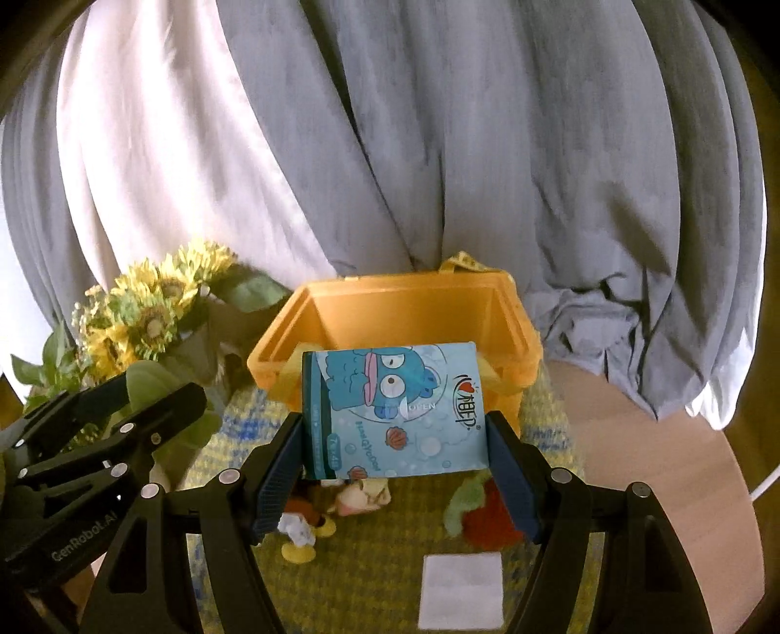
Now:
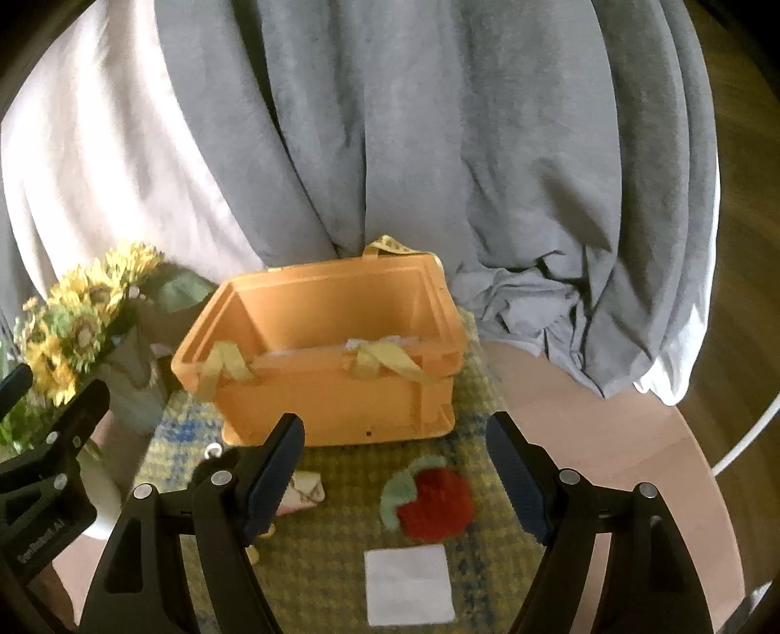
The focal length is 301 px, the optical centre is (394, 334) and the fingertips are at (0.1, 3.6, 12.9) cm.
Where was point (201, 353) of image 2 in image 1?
[277, 353]
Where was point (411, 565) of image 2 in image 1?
[467, 571]
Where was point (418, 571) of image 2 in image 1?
[473, 577]
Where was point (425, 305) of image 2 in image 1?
[499, 321]
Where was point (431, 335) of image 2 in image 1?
[501, 351]
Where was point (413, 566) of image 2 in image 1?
[469, 572]
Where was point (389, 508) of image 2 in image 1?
[454, 514]
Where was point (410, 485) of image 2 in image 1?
[479, 492]
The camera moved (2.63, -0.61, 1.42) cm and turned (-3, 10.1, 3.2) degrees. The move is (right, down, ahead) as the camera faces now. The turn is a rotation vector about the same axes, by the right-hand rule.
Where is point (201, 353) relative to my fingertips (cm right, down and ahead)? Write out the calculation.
Same point in image 1: (277, 353)
Lens distortion: too large to triangulate
Estimated depth ≈ 28.1 cm
Right of the camera ≈ -21.2 cm
Down from the camera ≈ 2.1 cm
Offset = (right, down, depth) - fingertips = (-21.2, 2.1, 28.1) - (0.1, 3.6, 12.9) = (-21.3, -1.5, 15.2) cm
Between the fingers? no
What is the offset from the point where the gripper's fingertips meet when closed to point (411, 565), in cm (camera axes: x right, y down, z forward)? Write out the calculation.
Same point in image 1: (467, 571)
Lens distortion: too large to triangulate
Estimated depth ≈ 21.6 cm
Right of the camera ≈ 1.6 cm
Down from the camera ≈ 21.2 cm
Offset = (right, down, depth) - fingertips = (1.6, 21.2, 21.6) - (0.1, 3.6, 12.9) = (1.5, 17.6, 8.7) cm
Between the fingers? no
